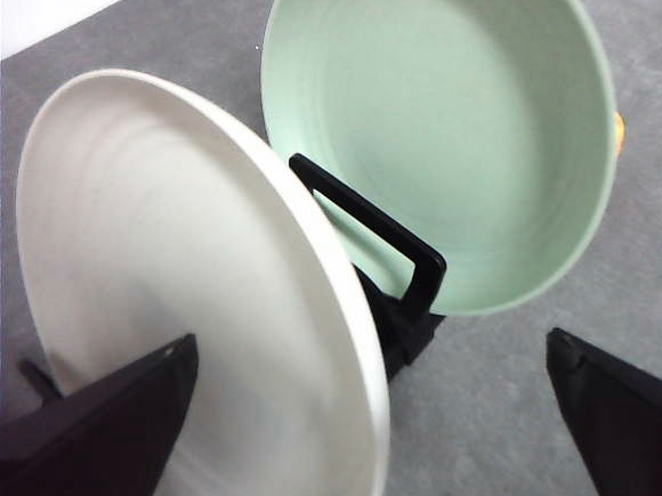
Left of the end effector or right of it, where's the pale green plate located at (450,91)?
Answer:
right
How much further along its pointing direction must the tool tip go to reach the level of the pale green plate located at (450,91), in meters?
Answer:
0.149 m
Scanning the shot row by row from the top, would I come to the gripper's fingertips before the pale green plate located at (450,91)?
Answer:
no
